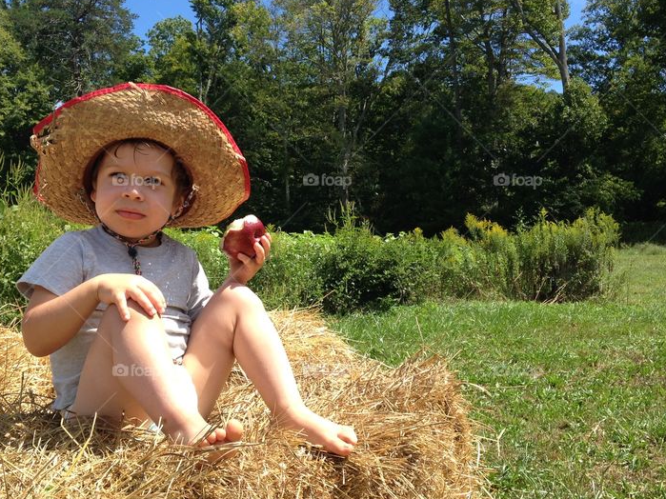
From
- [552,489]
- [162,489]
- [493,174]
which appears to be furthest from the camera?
[493,174]

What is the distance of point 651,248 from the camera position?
2149 centimetres

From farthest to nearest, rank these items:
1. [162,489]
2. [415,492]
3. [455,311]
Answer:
[455,311] → [415,492] → [162,489]

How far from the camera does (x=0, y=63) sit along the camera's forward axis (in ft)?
93.1

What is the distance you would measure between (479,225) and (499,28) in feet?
57.7

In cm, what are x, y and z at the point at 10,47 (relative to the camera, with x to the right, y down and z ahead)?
(-1345, -843, 2872)

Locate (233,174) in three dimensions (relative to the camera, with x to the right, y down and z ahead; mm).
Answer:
(-383, -289, 2699)

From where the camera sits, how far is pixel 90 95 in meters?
2.41

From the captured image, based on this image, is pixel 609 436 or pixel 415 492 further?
pixel 609 436

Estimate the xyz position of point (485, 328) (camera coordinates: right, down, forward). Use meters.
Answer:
(1.54, 0.80, 7.21)

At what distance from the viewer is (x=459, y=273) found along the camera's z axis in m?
10.3

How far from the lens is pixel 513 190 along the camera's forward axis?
86.2 feet

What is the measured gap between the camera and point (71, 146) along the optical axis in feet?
7.93

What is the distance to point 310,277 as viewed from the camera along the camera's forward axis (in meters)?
9.10

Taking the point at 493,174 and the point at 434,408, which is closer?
the point at 434,408

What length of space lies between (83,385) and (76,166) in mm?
823

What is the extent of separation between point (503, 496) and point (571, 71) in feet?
98.0

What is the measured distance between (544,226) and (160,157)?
29.5 ft

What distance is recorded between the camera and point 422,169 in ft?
89.8

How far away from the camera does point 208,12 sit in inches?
1310

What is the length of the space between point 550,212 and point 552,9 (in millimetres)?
7534

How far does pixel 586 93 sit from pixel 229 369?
25.3m
